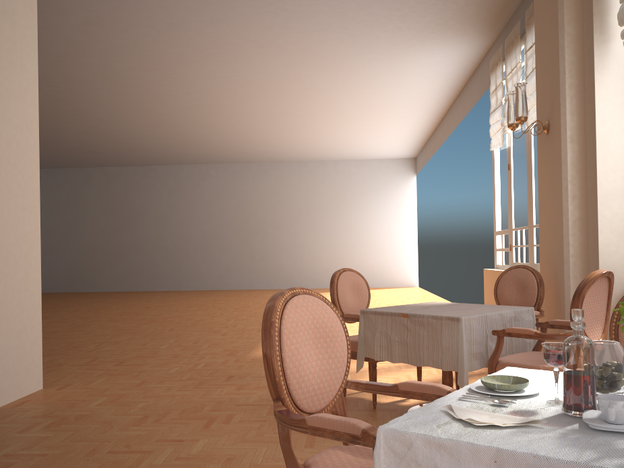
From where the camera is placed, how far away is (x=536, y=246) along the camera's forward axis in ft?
20.9

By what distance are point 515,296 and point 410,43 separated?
5190 millimetres

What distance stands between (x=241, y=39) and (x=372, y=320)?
5.66m

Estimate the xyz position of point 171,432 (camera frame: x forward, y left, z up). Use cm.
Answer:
(349, 83, -117)

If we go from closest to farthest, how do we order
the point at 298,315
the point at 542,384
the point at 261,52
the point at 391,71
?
the point at 542,384, the point at 298,315, the point at 261,52, the point at 391,71

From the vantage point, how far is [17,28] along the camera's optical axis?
458 centimetres

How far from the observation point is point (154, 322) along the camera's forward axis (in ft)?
31.3

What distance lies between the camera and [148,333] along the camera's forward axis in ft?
26.8

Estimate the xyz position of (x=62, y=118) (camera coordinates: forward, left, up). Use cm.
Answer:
(1253, 521, 242)

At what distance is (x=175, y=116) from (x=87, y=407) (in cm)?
931

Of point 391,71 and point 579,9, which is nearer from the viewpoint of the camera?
point 579,9

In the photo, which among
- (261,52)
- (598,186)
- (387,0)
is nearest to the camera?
(598,186)

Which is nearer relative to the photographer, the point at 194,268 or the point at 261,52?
the point at 261,52

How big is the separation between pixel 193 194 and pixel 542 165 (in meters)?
15.4

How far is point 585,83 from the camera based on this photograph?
414cm

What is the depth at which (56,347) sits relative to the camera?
7.01 metres

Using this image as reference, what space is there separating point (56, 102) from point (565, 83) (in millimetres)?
9792

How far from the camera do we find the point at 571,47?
418cm

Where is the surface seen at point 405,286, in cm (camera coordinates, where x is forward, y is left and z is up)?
(1845, -289, -163)

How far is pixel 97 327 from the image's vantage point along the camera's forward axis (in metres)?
9.03

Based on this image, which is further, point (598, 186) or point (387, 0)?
point (387, 0)

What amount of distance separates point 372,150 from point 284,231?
3.85m

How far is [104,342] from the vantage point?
7389mm
